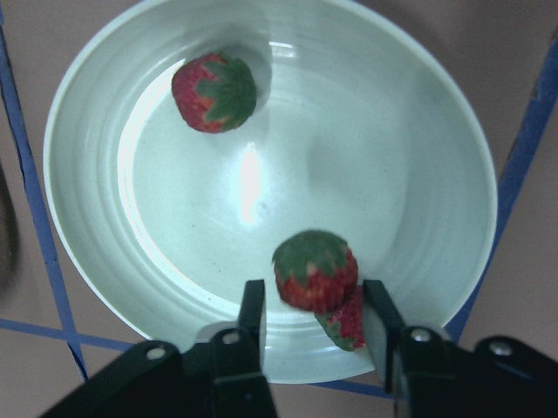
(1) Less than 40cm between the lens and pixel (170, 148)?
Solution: Yes
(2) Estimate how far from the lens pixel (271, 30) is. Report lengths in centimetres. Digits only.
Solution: 15.5
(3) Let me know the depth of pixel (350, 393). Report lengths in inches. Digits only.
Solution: 10.4
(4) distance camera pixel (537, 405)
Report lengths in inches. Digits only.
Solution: 3.5
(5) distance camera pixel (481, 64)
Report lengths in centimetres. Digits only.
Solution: 15.9
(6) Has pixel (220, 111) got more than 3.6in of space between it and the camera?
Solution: Yes
